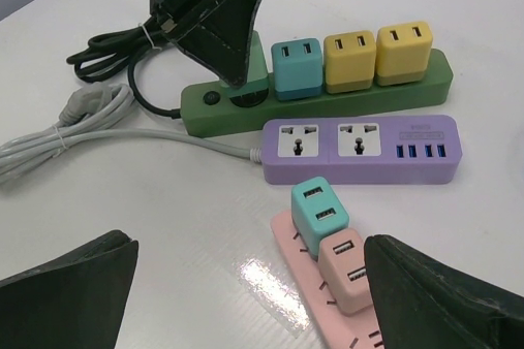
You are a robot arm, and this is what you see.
<question>Treating the picture as a map oriented with south at the top, which is further south: the pink power strip seen at x=353, y=339 or the teal plug seen at x=298, y=58? Format: JSON</question>
<answer>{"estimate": "the teal plug"}</answer>
<question>If you crop this photo from the bottom edge upward, is the teal plug seen at x=298, y=58 the last of the two to be cut away, compared with the pink power strip seen at x=353, y=339? Format: JSON</question>
<answer>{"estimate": "yes"}</answer>
<question>Hit the pink power strip seen at x=353, y=339 sideways toward the farthest side edge of the frame. Which way is that, left or right? Format: JSON</question>
<answer>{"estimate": "left"}</answer>
<question>In a list sorted by decreasing x-coordinate, would an object exactly at the image centre come before or after the pink power strip seen at x=353, y=339? Format: JSON</question>
<answer>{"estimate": "after"}</answer>
